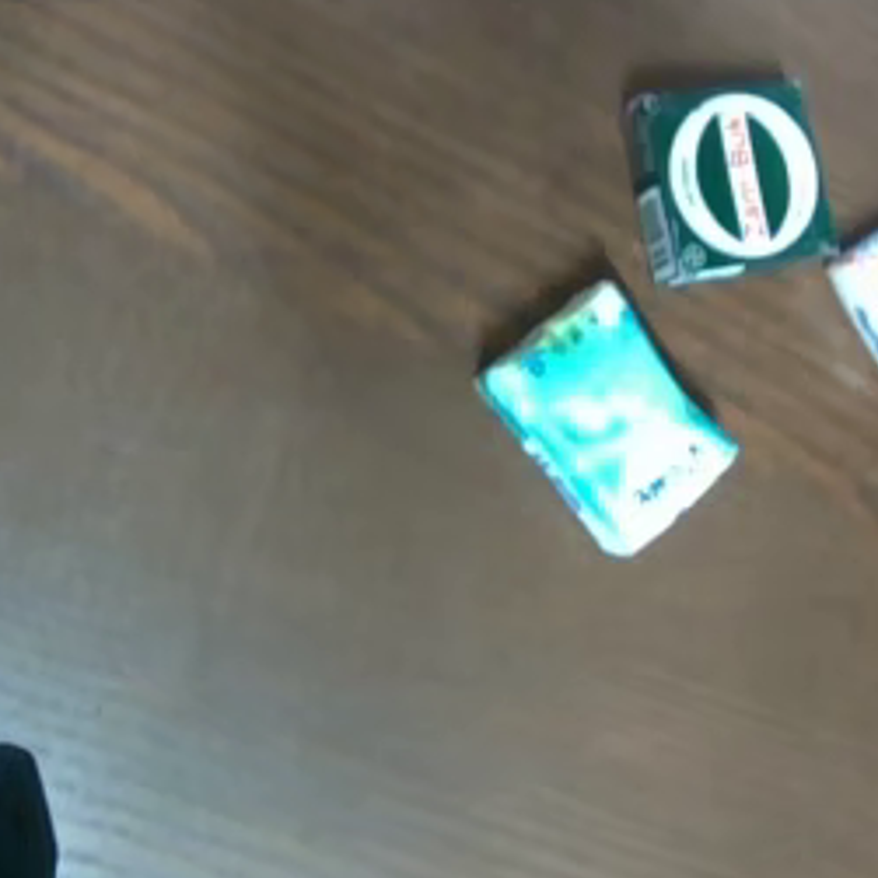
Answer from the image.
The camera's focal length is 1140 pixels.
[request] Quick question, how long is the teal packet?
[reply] ~76 millimetres
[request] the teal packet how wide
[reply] ~51 millimetres
